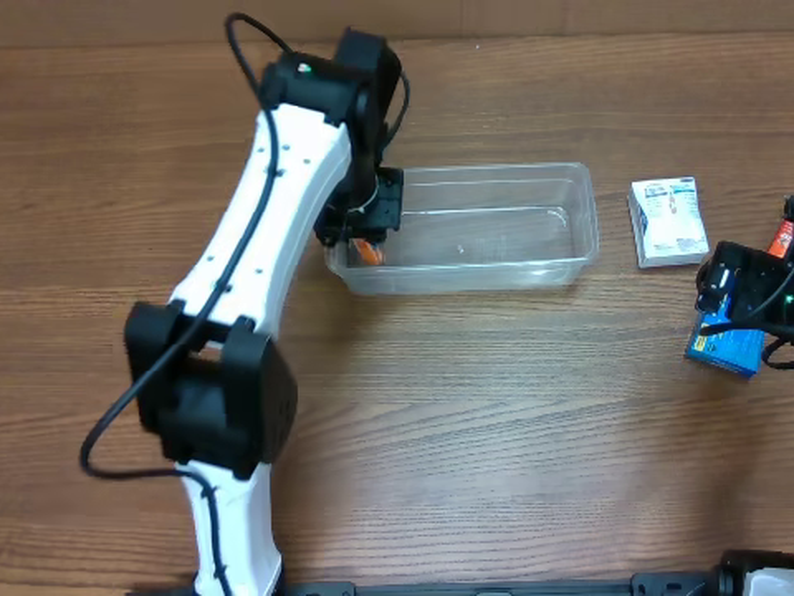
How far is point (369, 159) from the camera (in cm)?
65.7
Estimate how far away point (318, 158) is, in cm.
53.4
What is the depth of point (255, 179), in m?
0.520
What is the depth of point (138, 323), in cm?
46.8
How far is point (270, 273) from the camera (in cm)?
49.6
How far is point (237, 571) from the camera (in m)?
0.619
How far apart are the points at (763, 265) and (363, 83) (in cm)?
37.4
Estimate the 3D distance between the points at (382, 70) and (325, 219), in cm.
15.1
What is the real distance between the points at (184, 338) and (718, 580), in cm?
52.3
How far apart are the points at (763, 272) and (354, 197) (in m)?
0.367
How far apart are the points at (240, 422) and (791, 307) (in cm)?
43.6
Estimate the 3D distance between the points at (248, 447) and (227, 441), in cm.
1.7
